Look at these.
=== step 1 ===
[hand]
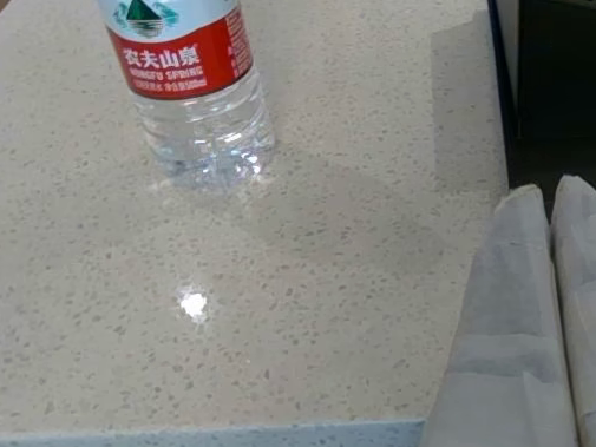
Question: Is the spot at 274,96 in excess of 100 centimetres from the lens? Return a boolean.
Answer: false

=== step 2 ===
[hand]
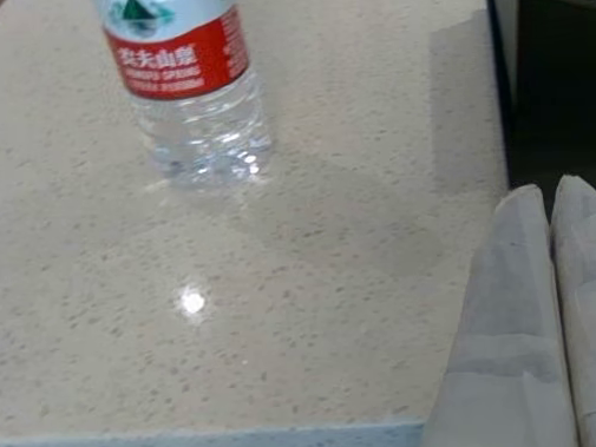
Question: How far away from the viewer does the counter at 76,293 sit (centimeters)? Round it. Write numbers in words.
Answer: thirty-nine centimetres

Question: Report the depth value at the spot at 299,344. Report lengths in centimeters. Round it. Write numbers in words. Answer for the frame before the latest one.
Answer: thirty-four centimetres

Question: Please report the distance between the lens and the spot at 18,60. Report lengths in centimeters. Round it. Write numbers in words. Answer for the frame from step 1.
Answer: fifty-eight centimetres

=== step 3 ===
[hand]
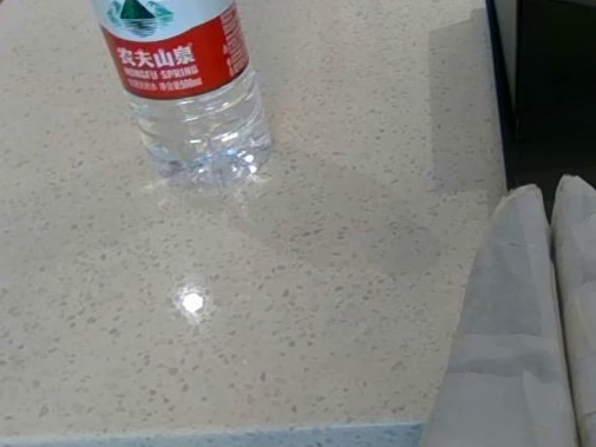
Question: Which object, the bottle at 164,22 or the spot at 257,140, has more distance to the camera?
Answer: the spot at 257,140

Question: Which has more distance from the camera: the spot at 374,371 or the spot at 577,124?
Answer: the spot at 577,124

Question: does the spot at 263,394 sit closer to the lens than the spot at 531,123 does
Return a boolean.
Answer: true

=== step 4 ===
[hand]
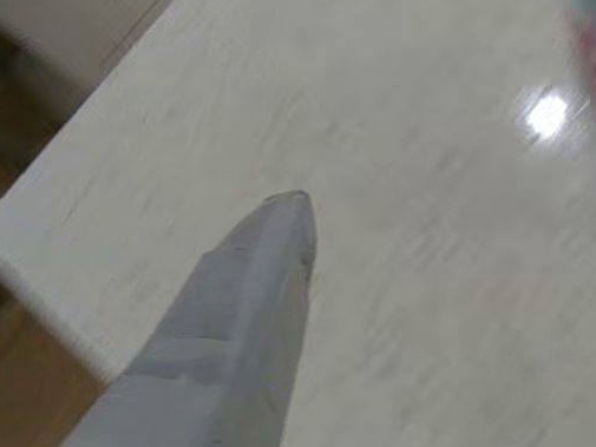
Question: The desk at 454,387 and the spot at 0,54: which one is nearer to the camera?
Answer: the desk at 454,387

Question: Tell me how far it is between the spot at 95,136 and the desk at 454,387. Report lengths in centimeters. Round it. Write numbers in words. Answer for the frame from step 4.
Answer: eighteen centimetres

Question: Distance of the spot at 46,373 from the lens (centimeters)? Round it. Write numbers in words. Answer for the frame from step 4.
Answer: one hundred forty-three centimetres

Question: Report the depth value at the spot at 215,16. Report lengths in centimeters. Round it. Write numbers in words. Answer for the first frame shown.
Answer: thirty-four centimetres

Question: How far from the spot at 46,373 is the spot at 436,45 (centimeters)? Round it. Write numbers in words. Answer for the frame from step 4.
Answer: one hundred twenty-nine centimetres

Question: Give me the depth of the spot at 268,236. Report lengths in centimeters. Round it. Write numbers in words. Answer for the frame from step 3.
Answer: forty centimetres

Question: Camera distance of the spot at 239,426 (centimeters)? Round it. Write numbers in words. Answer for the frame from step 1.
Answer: thirty-two centimetres

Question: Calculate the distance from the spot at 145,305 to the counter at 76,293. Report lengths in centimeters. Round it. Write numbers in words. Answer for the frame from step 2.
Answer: four centimetres

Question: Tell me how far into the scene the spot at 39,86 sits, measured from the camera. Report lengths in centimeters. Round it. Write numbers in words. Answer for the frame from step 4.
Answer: one hundred seventy-three centimetres

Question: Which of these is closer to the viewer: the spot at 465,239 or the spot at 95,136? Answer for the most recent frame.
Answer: the spot at 465,239

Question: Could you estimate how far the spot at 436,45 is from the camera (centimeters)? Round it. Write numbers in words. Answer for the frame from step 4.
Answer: twenty-seven centimetres

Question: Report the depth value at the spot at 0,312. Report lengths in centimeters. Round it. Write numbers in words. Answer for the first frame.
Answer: forty centimetres

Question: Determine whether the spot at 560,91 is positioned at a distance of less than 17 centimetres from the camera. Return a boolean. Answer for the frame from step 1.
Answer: false

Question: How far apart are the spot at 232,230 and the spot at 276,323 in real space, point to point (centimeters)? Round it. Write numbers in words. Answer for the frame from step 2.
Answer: seven centimetres

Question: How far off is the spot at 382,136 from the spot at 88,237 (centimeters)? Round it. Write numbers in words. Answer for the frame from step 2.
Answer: sixteen centimetres

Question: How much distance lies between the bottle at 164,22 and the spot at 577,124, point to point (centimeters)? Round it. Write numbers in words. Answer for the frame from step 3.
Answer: twenty centimetres

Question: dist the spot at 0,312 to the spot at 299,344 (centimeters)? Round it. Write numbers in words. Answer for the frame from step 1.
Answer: fifteen centimetres

